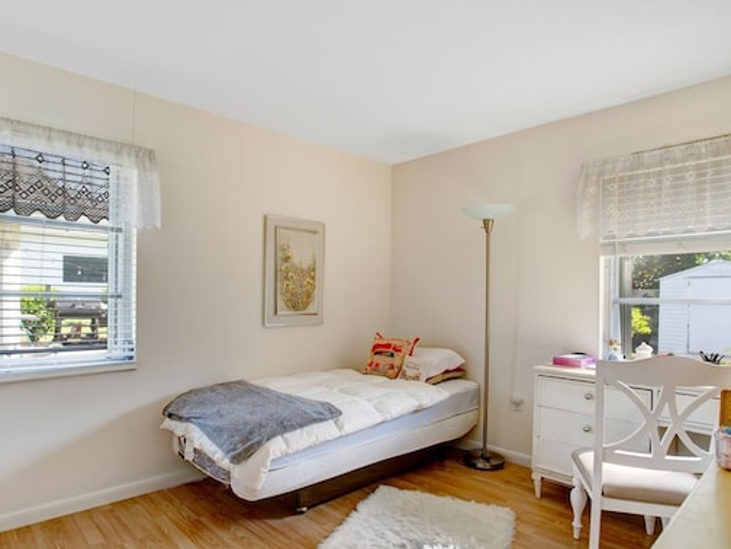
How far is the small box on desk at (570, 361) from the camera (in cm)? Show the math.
Opposite edges: (551, 360), (595, 360)
Actual size ≈ 27.5 cm
Apparent size = 595 − 551 = 44 px
Focal length ≈ 460 px
Distance = focal length × actual size / apparent size = 460 × 27.5 / 44 = 287.5 cm
